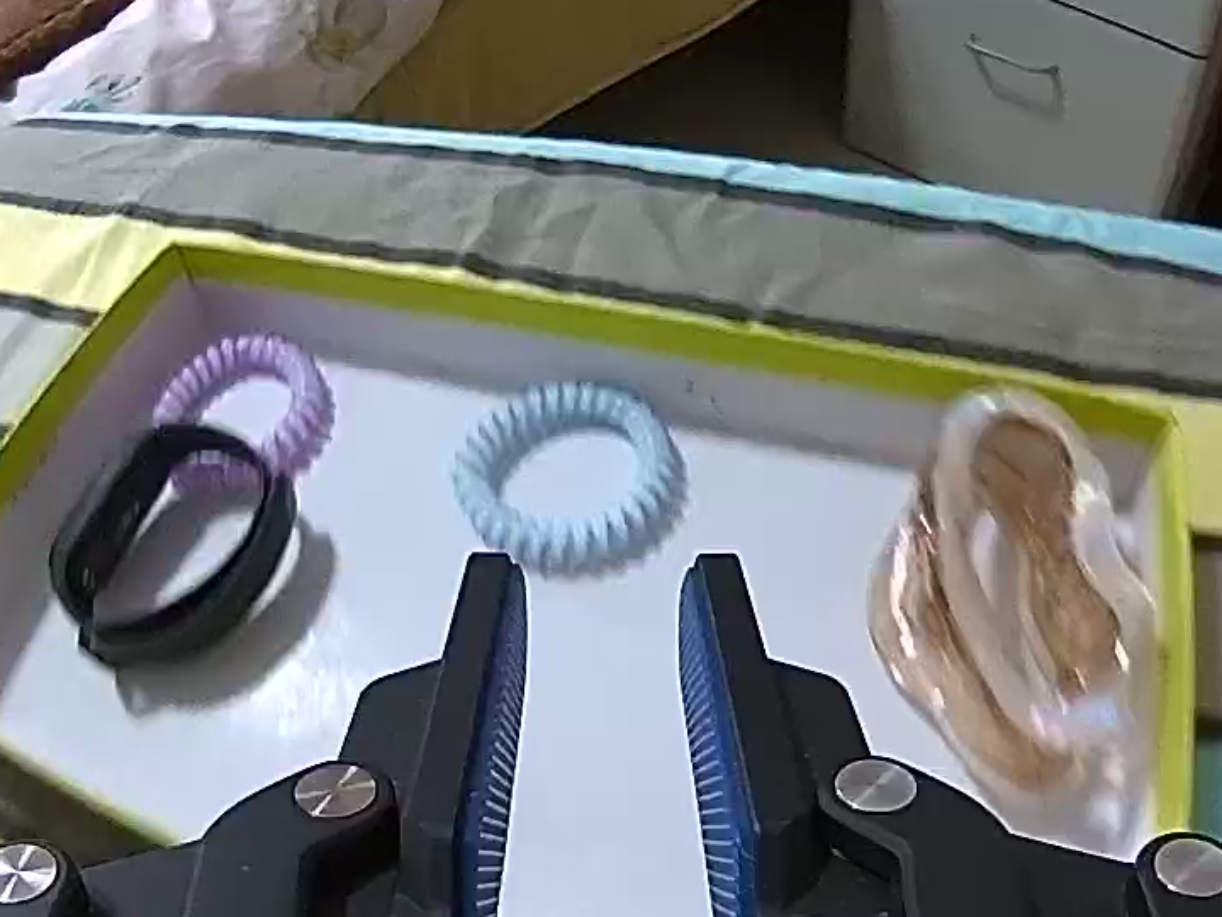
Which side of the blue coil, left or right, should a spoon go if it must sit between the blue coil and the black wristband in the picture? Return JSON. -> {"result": "left"}
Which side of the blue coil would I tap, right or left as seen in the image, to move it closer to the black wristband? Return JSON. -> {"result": "right"}
